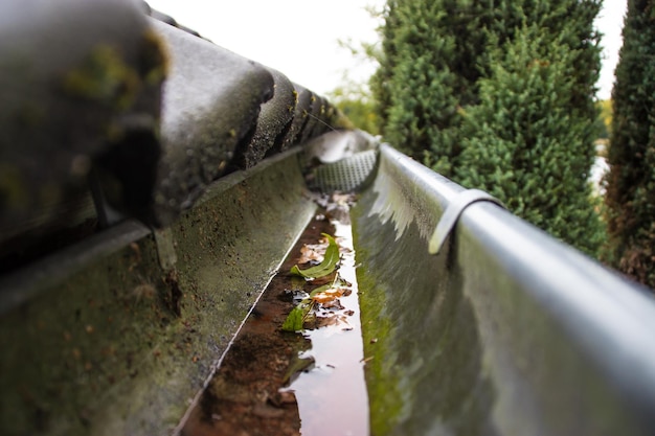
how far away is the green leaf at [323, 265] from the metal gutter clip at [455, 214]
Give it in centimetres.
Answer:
I get 24.7 cm.
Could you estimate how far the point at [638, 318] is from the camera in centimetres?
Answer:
23.0 cm.
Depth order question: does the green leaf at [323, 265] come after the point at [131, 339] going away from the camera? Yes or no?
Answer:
Yes
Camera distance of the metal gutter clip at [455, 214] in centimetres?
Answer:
I'd say 34.6 cm.
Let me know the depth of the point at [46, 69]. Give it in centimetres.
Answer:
24.6 cm.
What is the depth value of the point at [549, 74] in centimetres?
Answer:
Estimated at 82.9 cm.
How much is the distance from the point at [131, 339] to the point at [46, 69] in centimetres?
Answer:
About 15.3 cm.
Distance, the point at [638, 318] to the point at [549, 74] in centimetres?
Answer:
Just about 66.0 cm.
